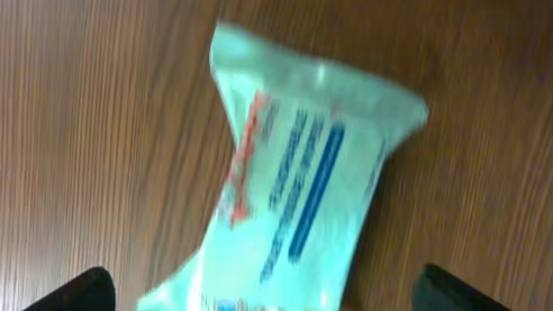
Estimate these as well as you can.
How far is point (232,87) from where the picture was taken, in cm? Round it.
13
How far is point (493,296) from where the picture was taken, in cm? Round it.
17
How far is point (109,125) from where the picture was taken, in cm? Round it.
16
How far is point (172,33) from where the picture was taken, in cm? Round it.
16
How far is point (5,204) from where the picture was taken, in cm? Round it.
16
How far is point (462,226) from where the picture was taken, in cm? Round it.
17
